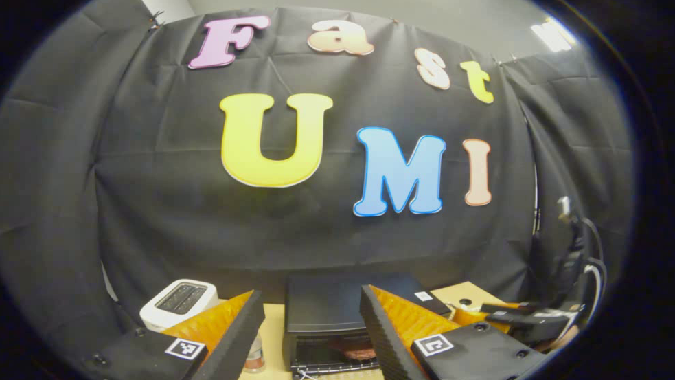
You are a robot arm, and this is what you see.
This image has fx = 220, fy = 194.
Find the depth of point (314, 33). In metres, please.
0.648 m.

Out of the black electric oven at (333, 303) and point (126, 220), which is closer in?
The black electric oven at (333, 303).

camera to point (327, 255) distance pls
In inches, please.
26.0 in.

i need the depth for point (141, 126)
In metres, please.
0.496 m.

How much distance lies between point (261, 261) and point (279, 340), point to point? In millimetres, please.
284 mm.

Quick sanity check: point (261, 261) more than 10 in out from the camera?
Yes.

